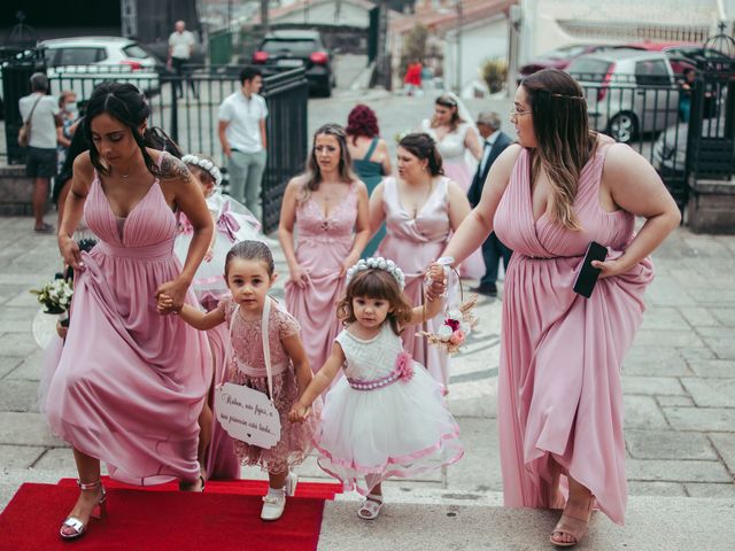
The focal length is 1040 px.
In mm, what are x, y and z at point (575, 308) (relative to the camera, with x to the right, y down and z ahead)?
(835, 131, 4152)

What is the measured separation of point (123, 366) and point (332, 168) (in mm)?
2793

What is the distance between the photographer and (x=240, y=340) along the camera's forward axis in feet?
14.1

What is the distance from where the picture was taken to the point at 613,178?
13.3ft

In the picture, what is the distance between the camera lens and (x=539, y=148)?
4.12 m

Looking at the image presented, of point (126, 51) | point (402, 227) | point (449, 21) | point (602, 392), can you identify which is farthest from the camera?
point (449, 21)

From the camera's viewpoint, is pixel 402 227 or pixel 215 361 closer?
pixel 215 361

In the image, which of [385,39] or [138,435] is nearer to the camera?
[138,435]

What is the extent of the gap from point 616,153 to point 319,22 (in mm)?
54450

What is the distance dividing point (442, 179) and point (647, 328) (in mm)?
2869

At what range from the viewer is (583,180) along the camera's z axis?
4098 millimetres

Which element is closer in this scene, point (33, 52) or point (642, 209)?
point (642, 209)

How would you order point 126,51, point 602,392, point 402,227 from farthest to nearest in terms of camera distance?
point 126,51
point 402,227
point 602,392

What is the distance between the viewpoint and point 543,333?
13.9 ft

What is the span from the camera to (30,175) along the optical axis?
11.8 m

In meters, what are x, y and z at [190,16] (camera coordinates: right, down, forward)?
(-6.04, -8.81, 35.28)

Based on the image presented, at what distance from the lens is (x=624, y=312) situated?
4168mm

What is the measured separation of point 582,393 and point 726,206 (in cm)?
855

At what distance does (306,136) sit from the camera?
13.9 meters

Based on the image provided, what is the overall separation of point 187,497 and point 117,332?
788 millimetres

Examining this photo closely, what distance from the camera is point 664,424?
656 centimetres

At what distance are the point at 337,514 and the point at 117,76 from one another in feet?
39.1

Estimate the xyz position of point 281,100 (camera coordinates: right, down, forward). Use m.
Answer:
(-1.04, -2.12, 12.56)
